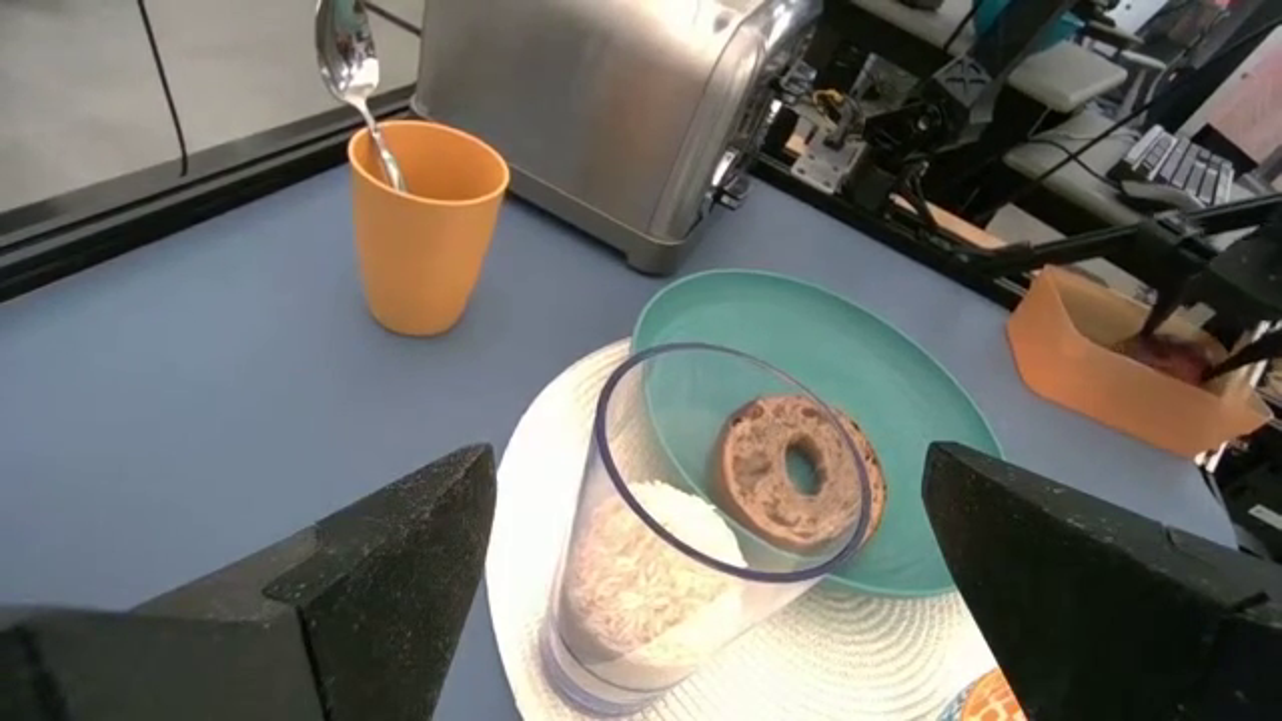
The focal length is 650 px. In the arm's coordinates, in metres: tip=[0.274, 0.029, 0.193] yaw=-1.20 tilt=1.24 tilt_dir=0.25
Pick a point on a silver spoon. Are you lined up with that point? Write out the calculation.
Silver spoon: pixel (345, 39)
Where the gripper would land if lowered straight down: below the image
Error right in the image ≈ -0.148 m
Error up in the image ≈ 0.260 m
Image right, in the arm's axes = (cos(yaw), sin(yaw)) = (cos(-1.20), sin(-1.20)) = (0.362, -0.932)
Image up, in the arm's axes = (-sin(yaw), cos(yaw)) = (0.932, 0.362)
Move = error right × image right + error up × image up = -0.148 × (0.362, -0.932) + 0.260 × (0.932, 0.362) = (0.189, 0.232) m
Target = tip + move = (0.274, 0.029) + (0.189, 0.232) = (0.463, 0.261) m
Length of the move = √(0.189² + 0.232²) = 0.299 m
Lined up (within 0.02 m)? 0.299 ≥ 0.02, so no
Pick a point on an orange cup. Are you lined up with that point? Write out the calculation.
Orange cup: pixel (425, 229)
Where the gripper would land if lowered straight down: below the image
Error right in the image ≈ -0.091 m
Error up in the image ≈ 0.221 m
Image right, in the arm's axes = (cos(yaw), sin(yaw)) = (cos(-1.20), sin(-1.20)) = (0.362, -0.932)
Image up, in the arm's axes = (-sin(yaw), cos(yaw)) = (0.932, 0.362)
Move = error right × image right + error up × image up = -0.091 × (0.362, -0.932) + 0.221 × (0.932, 0.362) = (0.173, 0.165) m
Target = tip + move = (0.274, 0.029) + (0.173, 0.165) = (0.447, 0.194) m
Length of the move = √(0.173² + 0.165²) = 0.239 m
Lined up (within 0.02 m)? 0.239 ≥ 0.02, so no
